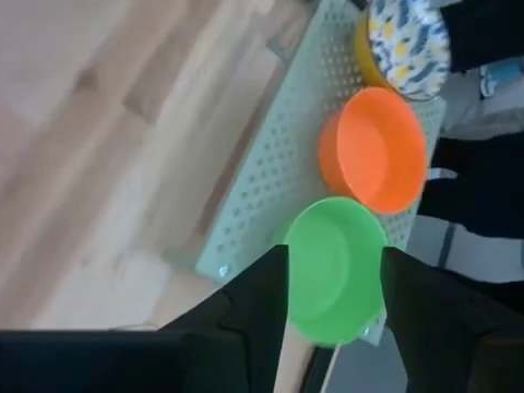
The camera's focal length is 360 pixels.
What's the along-axis gap between the gripper tips and the green bowl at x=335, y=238, in cm?
=> 21.3 cm
